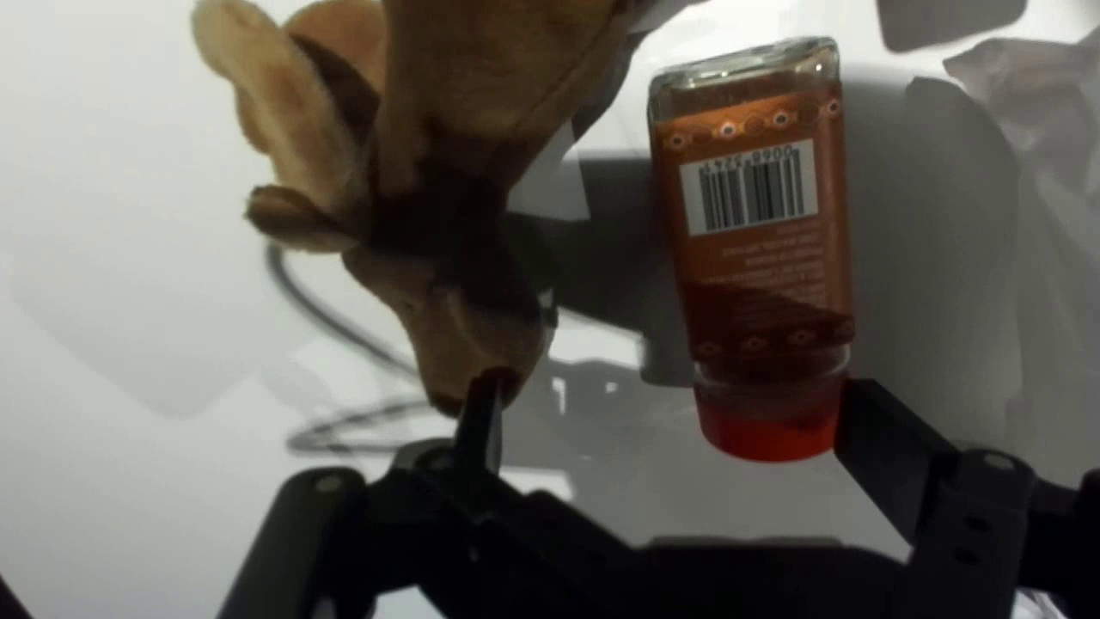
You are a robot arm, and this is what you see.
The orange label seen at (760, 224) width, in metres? 0.041 metres
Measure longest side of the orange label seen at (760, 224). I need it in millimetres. 62 millimetres
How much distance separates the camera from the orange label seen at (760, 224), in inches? 5.9 inches
